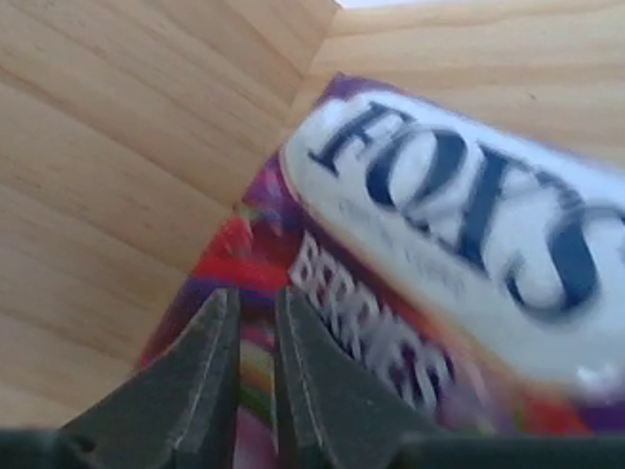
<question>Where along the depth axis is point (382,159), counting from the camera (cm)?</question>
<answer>15.6 cm or so.</answer>
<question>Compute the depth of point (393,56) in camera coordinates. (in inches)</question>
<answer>Estimated at 8.0 in.</answer>
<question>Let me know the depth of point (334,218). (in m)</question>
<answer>The depth is 0.161 m.</answer>
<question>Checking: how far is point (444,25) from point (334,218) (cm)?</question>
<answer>Approximately 6.8 cm.</answer>
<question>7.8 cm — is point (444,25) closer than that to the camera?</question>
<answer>no</answer>
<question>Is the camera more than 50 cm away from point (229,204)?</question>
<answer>no</answer>
